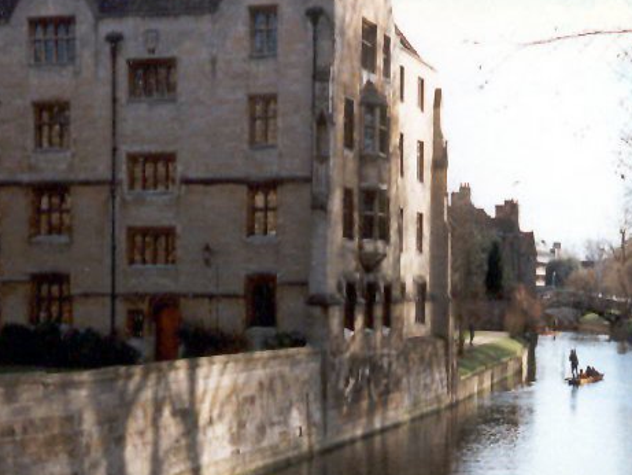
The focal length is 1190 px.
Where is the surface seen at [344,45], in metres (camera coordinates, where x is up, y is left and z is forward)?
(5.18, -0.79, 32.68)

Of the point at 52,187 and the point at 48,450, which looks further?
the point at 52,187

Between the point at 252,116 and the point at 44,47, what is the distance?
21.3 ft

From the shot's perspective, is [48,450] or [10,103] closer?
[48,450]

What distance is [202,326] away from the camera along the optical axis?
32608mm

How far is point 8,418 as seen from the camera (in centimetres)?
1843

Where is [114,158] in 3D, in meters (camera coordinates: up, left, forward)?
(2.17, 5.55, 33.71)

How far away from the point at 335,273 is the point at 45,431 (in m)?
13.7

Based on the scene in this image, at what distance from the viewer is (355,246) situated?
110 ft

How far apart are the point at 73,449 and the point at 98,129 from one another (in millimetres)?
15759

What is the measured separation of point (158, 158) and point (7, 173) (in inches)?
176

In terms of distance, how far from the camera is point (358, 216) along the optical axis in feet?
110

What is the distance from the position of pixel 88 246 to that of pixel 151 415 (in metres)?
12.5

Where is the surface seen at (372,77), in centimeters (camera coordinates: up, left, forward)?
(464, -164, 3495)

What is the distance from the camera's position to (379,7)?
35.9m

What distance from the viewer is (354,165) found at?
33.6 m

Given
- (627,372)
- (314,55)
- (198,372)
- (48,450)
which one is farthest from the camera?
(627,372)

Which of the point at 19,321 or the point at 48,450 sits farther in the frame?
the point at 19,321

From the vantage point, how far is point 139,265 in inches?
1317

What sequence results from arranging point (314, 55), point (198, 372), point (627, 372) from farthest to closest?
point (627, 372) > point (314, 55) > point (198, 372)

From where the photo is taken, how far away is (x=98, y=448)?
2034 centimetres

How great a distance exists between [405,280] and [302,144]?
28.7 ft

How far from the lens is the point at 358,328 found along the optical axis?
3365 centimetres
